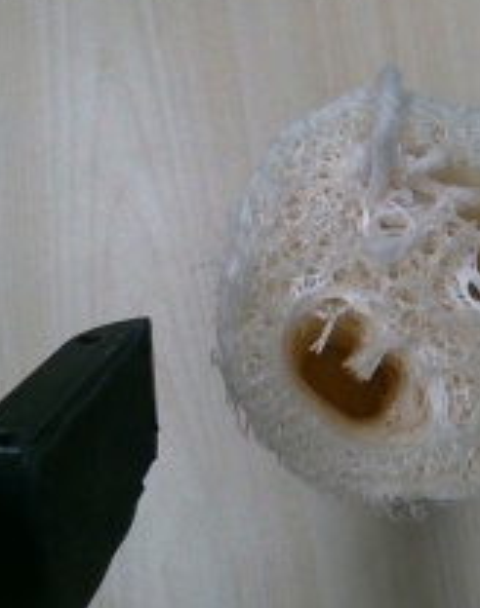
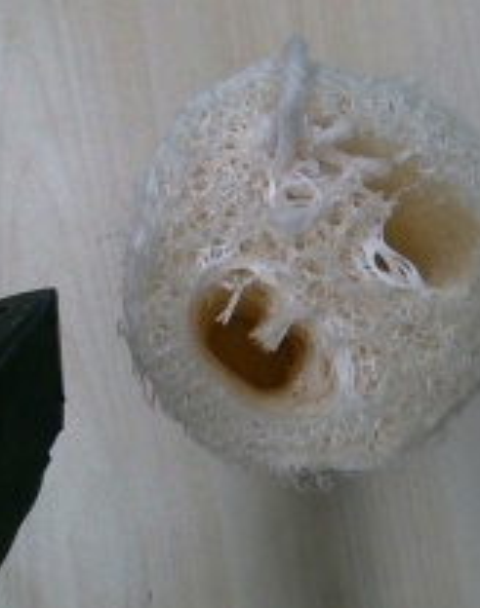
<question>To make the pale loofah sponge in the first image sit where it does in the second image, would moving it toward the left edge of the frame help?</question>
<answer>yes</answer>
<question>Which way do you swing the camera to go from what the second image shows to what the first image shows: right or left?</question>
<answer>left</answer>
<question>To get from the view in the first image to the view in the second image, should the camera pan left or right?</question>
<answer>right</answer>
